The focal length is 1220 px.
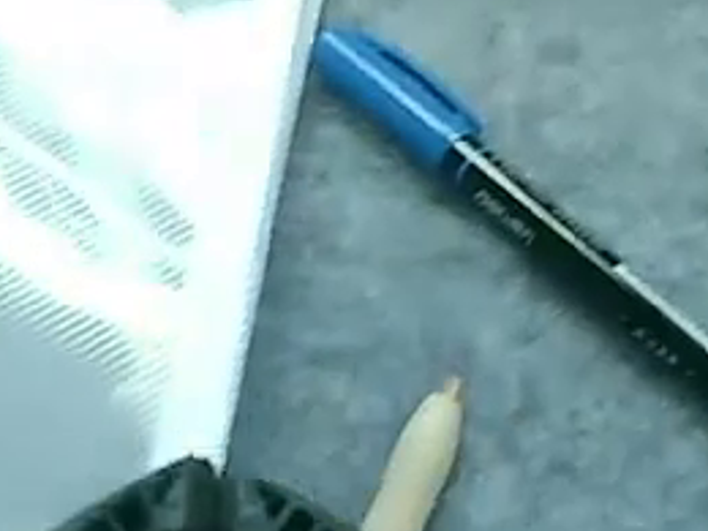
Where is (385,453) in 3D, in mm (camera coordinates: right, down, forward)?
(6, 36, 234)

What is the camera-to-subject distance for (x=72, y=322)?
0.252 m

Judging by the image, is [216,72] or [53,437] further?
[216,72]

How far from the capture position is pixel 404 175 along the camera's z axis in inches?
10.11

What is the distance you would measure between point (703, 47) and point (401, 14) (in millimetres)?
64

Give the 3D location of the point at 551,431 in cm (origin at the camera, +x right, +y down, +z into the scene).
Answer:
(3.7, 3.1, 23.2)

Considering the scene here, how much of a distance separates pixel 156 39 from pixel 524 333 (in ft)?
0.346

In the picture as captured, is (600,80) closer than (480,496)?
No

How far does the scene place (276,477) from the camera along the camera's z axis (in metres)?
0.235

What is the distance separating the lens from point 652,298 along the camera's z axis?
9.11 inches

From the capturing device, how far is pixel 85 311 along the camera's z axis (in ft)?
0.827

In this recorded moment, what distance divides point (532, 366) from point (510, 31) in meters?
0.076

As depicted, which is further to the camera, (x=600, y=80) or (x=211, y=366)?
(x=600, y=80)

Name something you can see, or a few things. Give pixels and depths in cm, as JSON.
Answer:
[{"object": "beige pen", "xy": [412, 458], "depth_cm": 22.6}, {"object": "blue pen", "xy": [597, 279], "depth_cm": 23.5}]

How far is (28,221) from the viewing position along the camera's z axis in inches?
10.27

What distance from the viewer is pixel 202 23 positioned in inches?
10.73

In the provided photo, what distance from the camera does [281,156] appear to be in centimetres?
25.5

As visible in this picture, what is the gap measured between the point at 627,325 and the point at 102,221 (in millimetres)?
110
